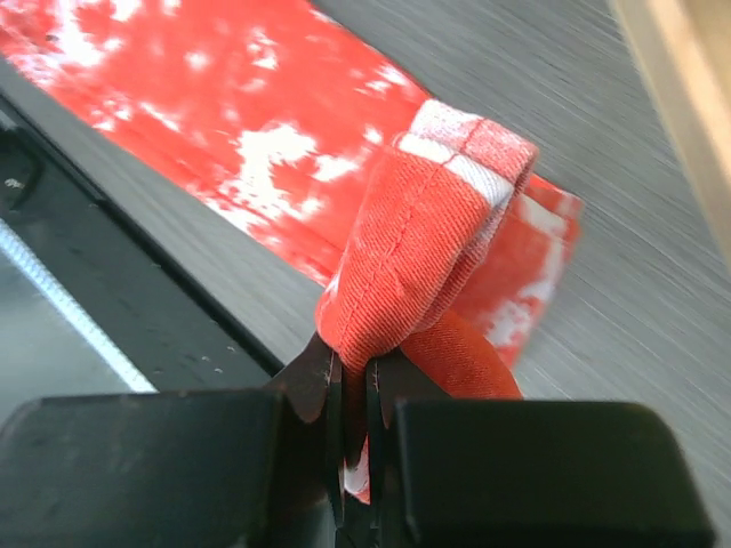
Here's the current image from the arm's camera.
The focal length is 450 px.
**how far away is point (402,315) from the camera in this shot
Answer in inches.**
Around 3.8 inches.

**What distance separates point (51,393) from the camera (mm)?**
Around 511 millimetres.

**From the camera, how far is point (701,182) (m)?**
Around 0.317 metres.

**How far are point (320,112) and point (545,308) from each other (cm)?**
Around 25.3 centimetres.

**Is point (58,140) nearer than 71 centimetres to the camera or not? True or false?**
True.

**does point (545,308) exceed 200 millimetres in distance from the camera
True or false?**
True.

